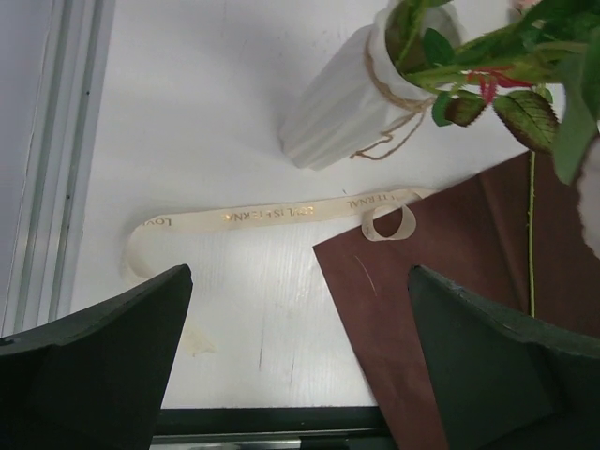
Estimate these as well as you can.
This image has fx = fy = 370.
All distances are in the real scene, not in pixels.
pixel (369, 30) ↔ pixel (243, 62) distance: 236 millimeters
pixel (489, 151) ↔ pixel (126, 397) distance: 566 millimeters
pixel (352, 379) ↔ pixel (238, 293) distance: 184 millimeters
